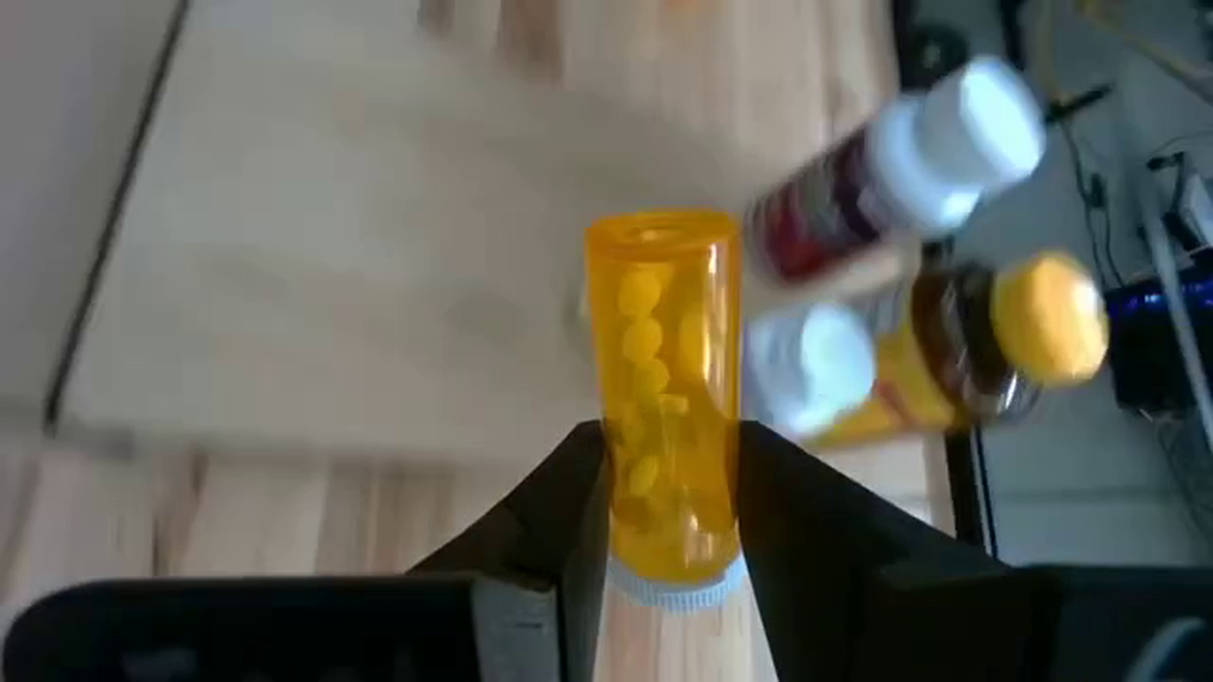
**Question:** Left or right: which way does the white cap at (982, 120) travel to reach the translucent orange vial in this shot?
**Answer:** Left

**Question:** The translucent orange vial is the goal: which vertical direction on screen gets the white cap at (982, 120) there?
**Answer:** Down

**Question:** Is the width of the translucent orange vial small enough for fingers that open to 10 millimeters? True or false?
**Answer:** False

